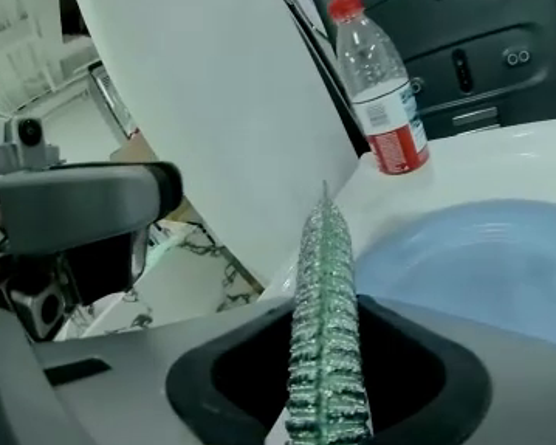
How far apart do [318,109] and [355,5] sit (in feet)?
0.670

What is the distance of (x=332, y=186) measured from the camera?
1.251ft

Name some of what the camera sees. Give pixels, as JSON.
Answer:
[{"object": "green mesh scrubber", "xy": [327, 357]}]

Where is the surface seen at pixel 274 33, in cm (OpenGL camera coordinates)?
(-1.7, 27.9, -28.4)

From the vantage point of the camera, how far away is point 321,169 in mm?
364

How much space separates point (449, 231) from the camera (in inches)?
7.06

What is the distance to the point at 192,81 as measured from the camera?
0.760 feet

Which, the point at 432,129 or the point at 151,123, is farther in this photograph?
the point at 432,129

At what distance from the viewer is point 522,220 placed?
0.132m

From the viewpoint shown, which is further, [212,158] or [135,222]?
[212,158]

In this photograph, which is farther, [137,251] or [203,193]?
[203,193]

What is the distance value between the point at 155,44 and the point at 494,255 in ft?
1.264

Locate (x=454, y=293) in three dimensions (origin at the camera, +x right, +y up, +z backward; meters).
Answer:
(0.138, -0.064, -0.155)

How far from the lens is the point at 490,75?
0.901 ft

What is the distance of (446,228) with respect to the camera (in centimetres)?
18.2

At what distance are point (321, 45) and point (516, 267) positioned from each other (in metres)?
0.905

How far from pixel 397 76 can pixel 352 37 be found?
5.8cm

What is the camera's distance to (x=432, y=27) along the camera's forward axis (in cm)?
28.2
